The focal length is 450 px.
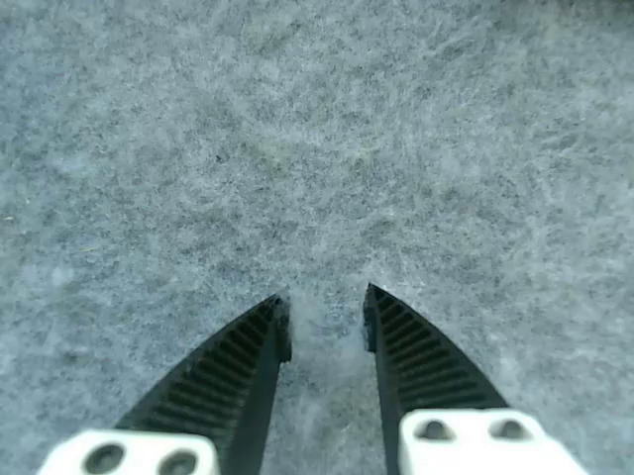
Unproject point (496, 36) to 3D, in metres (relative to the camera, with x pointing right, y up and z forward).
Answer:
(0.054, 0.060, 0.134)

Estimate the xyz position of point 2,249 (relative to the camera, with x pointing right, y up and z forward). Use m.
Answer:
(-0.095, -0.004, 0.136)

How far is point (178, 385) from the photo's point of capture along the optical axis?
0.294 ft

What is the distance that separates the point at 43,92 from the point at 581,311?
0.17 metres

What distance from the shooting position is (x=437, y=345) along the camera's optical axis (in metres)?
0.10

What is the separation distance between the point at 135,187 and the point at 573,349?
0.13m

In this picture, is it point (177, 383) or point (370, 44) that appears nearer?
point (177, 383)

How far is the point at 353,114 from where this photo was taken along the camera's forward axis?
13.4 cm

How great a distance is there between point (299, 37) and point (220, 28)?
0.03 meters

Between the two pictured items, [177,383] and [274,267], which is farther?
[274,267]

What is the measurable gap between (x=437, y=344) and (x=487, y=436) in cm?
3.0

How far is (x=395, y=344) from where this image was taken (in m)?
0.11

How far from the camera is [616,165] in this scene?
128 millimetres

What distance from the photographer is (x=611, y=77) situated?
131 mm

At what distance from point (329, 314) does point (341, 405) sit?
0.083 ft

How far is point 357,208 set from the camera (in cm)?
13.1

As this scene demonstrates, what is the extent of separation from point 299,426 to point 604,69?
0.14 metres

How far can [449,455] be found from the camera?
0.07m

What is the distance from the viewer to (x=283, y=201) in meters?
0.13

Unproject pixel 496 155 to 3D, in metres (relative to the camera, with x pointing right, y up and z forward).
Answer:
(0.052, 0.023, 0.130)

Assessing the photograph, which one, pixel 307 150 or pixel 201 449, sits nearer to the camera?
pixel 201 449
